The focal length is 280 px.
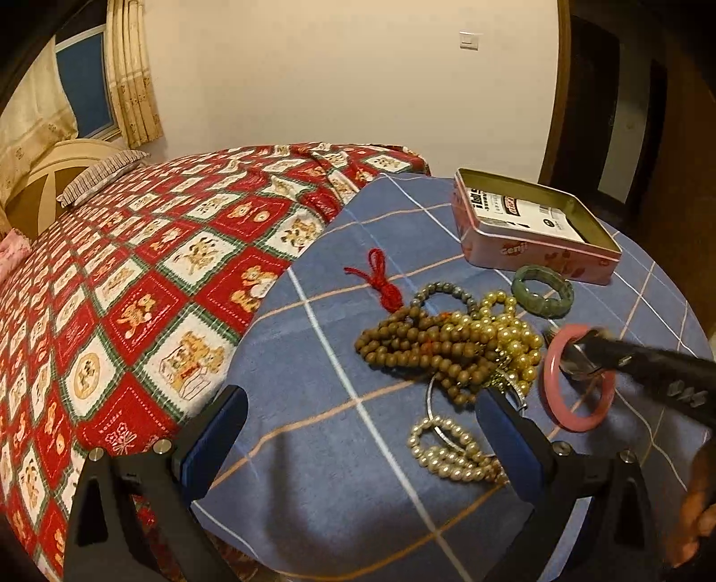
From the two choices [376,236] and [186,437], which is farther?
[376,236]

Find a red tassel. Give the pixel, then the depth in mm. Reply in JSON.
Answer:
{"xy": [381, 278], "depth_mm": 224}

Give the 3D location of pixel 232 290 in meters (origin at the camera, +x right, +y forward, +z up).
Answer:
(-0.125, 0.247, 0.017)

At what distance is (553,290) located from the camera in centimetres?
23.0

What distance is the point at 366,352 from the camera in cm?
17.3

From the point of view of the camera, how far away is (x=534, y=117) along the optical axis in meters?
0.888

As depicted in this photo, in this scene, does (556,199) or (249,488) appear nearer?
(249,488)

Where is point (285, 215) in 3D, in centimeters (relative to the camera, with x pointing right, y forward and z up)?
(-9.7, 33.0, 11.9)

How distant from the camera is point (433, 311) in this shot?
21.5 centimetres

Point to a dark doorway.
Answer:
(604, 90)

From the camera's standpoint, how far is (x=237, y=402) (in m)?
0.096

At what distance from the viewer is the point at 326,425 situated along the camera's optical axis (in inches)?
5.72

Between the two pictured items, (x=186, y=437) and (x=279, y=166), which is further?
(x=279, y=166)

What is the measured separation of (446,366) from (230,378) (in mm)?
140

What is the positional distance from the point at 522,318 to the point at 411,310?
0.340ft

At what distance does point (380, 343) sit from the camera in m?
0.181

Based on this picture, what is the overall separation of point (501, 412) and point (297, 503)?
0.109m

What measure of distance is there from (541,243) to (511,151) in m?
1.275

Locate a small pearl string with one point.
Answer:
[448, 448]

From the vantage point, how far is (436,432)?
141 millimetres
